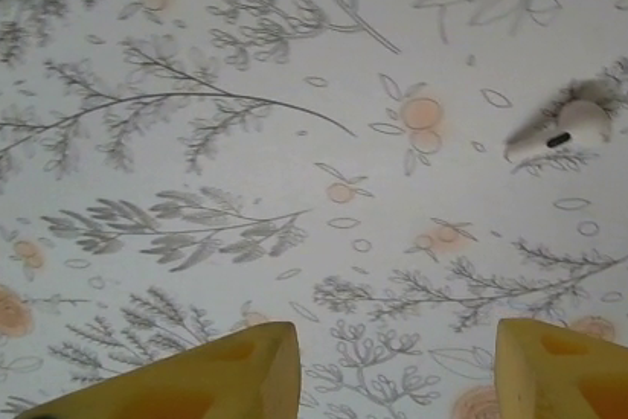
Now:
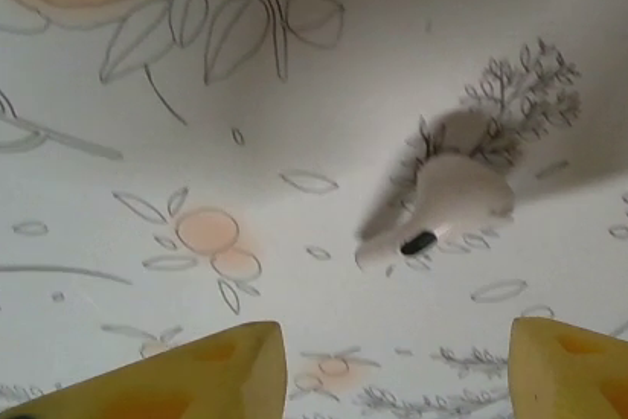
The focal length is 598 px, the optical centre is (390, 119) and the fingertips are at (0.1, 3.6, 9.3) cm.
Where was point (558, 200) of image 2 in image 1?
out of view
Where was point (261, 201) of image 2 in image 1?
[462, 103]
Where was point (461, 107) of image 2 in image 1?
[596, 78]
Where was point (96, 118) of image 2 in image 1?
[399, 26]
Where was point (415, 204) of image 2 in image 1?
[554, 126]
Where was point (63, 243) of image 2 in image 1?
[329, 97]
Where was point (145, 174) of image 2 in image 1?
[406, 67]
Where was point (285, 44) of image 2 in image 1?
[522, 17]
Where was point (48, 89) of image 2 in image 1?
[382, 2]
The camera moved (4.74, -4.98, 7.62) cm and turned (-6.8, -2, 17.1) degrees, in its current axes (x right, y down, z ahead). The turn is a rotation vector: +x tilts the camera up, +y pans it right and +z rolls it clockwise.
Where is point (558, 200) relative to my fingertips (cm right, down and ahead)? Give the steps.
Match in image 1: out of view, so can't triangulate
Estimated depth: about 10.7 cm
Right of the camera = (x - centre x) * depth / focal length = (558 - 390) * 10.7 / 598 = 3.0 cm
Down from the camera = (y - centre y) * depth / focal length = (200 - 119) * 10.7 / 598 = 1.4 cm
From the fingertips = (right, down, depth) - fingertips = (3.0, 1.4, 10.7) - (0.1, 3.6, 9.3) = (2.9, -2.2, 1.4) cm
Between the fingers? no
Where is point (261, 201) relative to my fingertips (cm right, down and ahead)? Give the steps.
Match in image 1: (462, 103)
Lens distortion: small
Without the rotation = (462, 103) rotated by (6.8, 2, -17.1) degrees = (465, 8)
Parallax in x = 465 - 261 = 204 px
Pixels from centre = 465 - 390 = 75 px
Depth = (focal length * move right - pixels from centre * move ahead) / parallax = (598 * 4.74 - 75 * 7.62) / 204 = (2834.52 - 571.5) / 204 = 2263.02 / 204 = 11.1 cm
Right of the camera = (x - centre x) * depth / focal length = (261 - 390) * 11.1 / 598 = -2.4 cm
Down from the camera = (y - centre y) * depth / focal length = (201 - 119) * 11.1 / 598 = 1.5 cm
From the fingertips = (right, down, depth) - fingertips = (-2.4, 1.5, 11.1) - (0.1, 3.6, 9.3) = (-2.5, -2.1, 1.8) cm
Between the fingers? no
